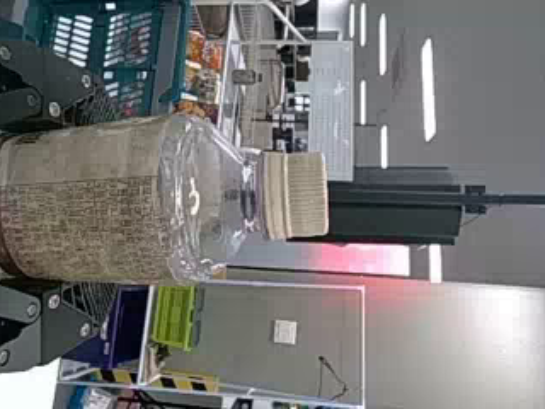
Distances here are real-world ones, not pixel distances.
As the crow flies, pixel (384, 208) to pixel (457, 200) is 0.27 m.
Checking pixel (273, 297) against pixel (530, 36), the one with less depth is pixel (273, 297).
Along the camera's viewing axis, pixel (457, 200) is 1.47 m out.
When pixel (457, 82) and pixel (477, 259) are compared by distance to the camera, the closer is pixel (477, 259).
